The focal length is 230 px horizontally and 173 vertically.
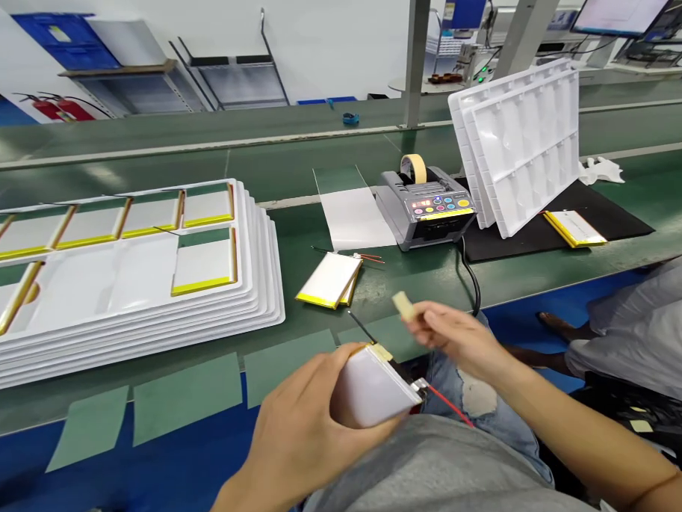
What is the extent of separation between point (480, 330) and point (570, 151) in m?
0.648

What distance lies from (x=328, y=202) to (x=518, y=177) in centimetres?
40.4

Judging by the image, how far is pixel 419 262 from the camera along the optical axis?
0.424m

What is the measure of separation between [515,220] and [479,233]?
78mm

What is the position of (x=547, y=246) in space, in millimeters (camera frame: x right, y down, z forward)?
(409, -26, 397)

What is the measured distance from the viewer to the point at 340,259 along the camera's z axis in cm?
40.6

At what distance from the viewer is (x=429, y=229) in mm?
355

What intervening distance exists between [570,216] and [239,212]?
63.4 cm

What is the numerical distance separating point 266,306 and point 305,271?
0.114 metres

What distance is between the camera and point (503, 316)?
1005mm

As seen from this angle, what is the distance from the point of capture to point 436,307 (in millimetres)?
234

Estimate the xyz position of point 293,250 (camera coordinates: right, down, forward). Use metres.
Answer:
(-0.087, -0.015, 0.481)

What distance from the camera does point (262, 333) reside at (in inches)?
15.09

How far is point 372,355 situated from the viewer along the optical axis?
0.601ft

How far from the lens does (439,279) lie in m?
0.393

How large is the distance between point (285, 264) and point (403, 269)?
8.58 inches

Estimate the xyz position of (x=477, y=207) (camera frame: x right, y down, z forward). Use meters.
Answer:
(0.256, -0.122, 0.397)

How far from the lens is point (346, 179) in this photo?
2.057 feet
